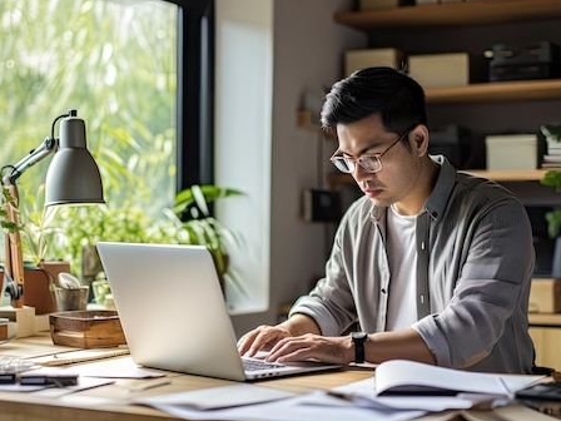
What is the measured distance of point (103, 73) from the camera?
4042 millimetres

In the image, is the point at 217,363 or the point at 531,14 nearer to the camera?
the point at 217,363

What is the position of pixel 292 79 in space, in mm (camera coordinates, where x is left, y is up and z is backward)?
(-49, 543, -4498)

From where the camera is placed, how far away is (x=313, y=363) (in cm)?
235

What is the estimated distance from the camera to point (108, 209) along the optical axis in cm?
401

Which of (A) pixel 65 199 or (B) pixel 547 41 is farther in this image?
(B) pixel 547 41

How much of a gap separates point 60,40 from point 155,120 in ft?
2.01

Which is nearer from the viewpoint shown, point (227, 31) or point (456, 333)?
point (456, 333)

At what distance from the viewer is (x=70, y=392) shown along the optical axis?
2067 millimetres

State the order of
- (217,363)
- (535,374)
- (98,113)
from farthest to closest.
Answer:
(98,113), (535,374), (217,363)

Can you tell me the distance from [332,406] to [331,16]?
315cm

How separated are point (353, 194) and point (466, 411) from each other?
3.17m

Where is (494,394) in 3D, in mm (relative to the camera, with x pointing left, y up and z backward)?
(-375, -322, -1906)

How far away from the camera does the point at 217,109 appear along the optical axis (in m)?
4.50

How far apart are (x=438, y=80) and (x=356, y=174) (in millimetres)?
1924

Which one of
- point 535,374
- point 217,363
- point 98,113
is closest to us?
point 217,363

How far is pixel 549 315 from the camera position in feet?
13.8

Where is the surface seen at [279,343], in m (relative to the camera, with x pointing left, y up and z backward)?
(0.00, -0.29, -2.35)

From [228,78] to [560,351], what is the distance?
1706 millimetres

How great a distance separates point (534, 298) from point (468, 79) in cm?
100

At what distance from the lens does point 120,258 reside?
7.79ft

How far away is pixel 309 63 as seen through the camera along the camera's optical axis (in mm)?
4618

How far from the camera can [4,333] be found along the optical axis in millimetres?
2859
